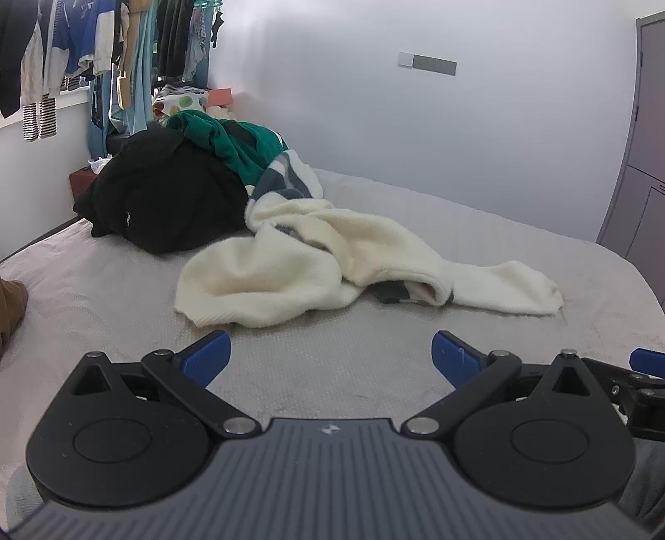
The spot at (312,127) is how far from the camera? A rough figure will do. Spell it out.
one thousand seven hundred forty-three millimetres
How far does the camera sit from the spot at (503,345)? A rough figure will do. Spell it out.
four hundred fifteen millimetres
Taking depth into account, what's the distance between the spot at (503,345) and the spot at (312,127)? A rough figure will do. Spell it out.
one thousand six hundred seventy-one millimetres
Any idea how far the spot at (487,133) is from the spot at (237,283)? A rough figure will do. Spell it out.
one thousand five hundred eighty-nine millimetres
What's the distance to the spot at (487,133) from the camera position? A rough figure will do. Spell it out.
one thousand four hundred fifty-four millimetres
